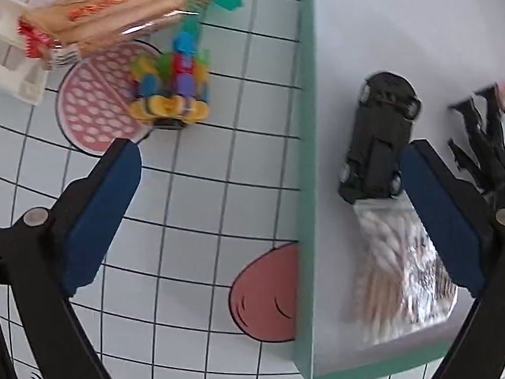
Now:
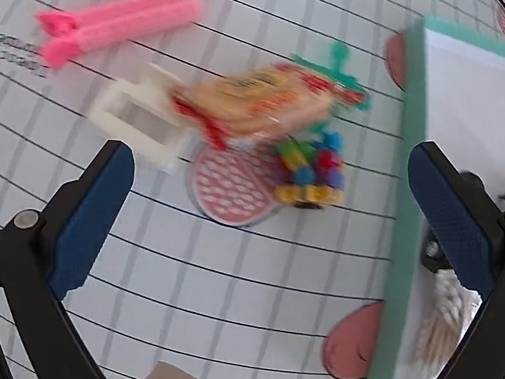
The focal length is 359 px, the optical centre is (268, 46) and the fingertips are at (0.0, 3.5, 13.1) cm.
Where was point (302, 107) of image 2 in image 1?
[137, 8]
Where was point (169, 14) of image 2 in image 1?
out of view
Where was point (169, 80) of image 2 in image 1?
[21, 8]
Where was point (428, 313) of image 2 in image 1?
[362, 260]
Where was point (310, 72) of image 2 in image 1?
out of view
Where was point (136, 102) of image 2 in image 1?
out of view
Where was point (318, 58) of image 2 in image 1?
out of view
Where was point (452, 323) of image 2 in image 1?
[391, 270]
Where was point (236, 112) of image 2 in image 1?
[57, 21]
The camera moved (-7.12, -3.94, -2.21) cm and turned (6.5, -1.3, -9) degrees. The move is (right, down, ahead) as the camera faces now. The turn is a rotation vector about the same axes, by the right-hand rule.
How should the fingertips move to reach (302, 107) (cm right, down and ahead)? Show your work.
Match in image 1: (137, 8)
Lens distortion: small
With the camera's turn undone = (137, 8) rotated by (-6.5, 1.3, 9) degrees = (151, 30)
Parallax in x = 151 - 302 = -151 px
Pixels from centre = 151 - 268 = -117 px
Depth = (focal length * move right - pixels from centre * move ahead) / parallax = (359 * (-7.12) - (-117) * (-2.21)) / (-151) = (-2556.08 - 258.57) / (-151) = -2814.65 / (-151) = 18.6 cm
Right of the camera = (x - centre x) * depth / focal length = (302 - 268) * 18.6 / 359 = 1.8 cm
Down from the camera = (y - centre y) * depth / focal length = (107 - 46) * 18.6 / 359 = 3.2 cm
Offset = (right, down, depth) - fingertips = (1.8, 3.2, 18.6) - (0.0, 3.5, 13.1) = (1.8, -0.3, 5.5) cm
Is that point where the fingertips would close? no
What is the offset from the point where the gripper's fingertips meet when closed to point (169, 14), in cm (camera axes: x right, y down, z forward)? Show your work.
Match in image 1: out of view, so can't triangulate
Depth by eye ~ 20.9 cm
Right of the camera ~ -6.0 cm
Down from the camera ~ -1.9 cm
Offset = (right, down, depth) - fingertips = (-6.0, -1.9, 20.9) - (0.0, 3.5, 13.1) = (-6.0, -5.4, 7.8) cm
Is that point where the fingertips would close? no
